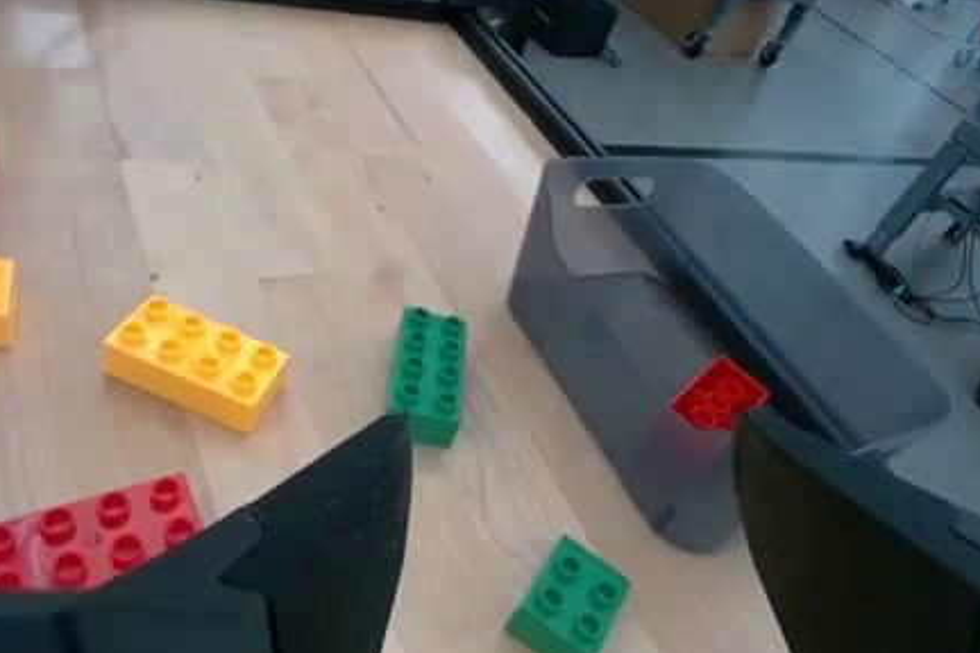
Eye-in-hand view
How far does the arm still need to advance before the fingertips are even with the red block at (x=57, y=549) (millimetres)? Roughly 88 mm.
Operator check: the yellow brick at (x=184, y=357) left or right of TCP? Left, as far as I can tell.
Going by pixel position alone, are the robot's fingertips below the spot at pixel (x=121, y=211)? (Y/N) Y.
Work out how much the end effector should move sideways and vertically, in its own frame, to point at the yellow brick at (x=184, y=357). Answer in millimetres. To line the gripper up with the yellow brick at (x=184, y=357) in its own frame, it should move 134 mm to the left and 60 mm down.
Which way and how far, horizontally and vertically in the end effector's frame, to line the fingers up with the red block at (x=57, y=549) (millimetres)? The sideways and vertical offset from the gripper's axis to the red block at (x=57, y=549) is 145 mm to the left and 89 mm down.
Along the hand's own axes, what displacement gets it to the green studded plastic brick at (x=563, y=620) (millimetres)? Move the gripper 12 mm to the right, 136 mm down and 111 mm forward.
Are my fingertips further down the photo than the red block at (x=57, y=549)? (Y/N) N.
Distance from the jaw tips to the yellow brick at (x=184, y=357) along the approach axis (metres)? 0.168 m or so.
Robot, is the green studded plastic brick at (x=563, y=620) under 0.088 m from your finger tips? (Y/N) N
